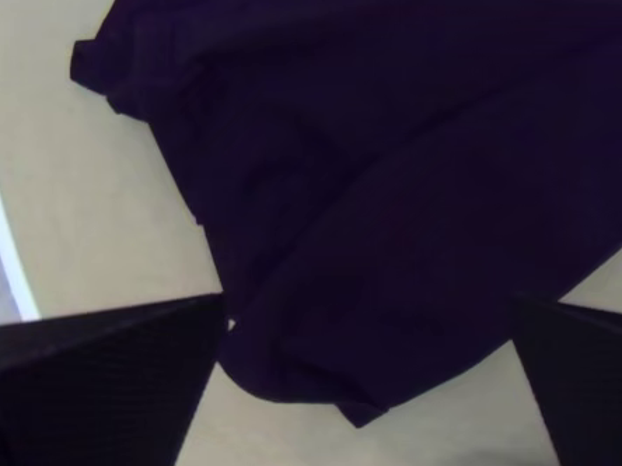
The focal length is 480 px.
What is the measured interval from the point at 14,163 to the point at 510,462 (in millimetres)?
365

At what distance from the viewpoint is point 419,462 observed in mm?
252

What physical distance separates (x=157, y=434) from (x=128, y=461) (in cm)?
1.0

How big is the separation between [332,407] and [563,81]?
0.206 meters

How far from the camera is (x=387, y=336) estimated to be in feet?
0.690

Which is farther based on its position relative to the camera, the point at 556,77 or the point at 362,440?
the point at 362,440

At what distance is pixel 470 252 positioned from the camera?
19.6cm

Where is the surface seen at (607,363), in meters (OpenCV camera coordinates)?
(0.048, 0.023, 0.067)

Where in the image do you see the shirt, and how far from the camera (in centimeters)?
(429, 108), 20.0 centimeters

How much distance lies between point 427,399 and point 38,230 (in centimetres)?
26.1

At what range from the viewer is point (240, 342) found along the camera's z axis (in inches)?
7.67

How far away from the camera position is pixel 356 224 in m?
0.195

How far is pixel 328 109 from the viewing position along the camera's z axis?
0.208m

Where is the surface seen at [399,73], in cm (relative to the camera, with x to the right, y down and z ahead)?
(3.8, -7.0, 20.0)

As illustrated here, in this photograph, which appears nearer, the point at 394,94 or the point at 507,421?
the point at 394,94

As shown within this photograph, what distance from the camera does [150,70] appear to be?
0.672ft

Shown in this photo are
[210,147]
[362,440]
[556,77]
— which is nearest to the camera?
[556,77]

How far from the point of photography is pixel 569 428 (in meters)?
0.079
